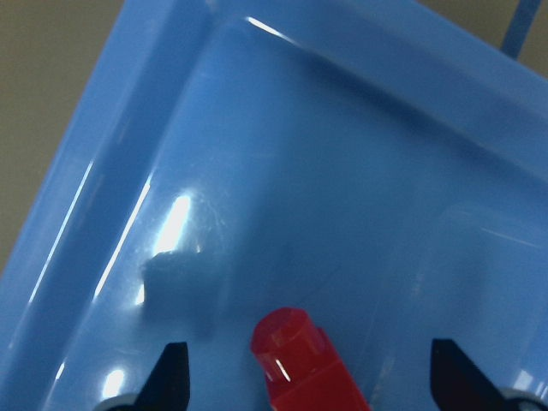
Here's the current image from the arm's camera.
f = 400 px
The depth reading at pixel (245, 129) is 165 mm.
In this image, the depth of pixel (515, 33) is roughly 178 mm.
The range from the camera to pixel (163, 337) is 169 mm.
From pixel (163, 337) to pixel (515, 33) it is 206 mm.
